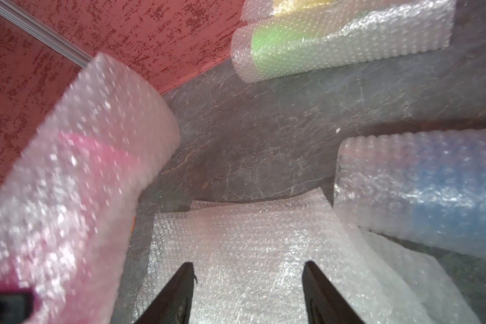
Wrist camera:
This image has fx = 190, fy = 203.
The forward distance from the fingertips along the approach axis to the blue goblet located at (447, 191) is 2.0 inches.
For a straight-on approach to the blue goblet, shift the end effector 5.6 inches to the right and 0.5 inches up.
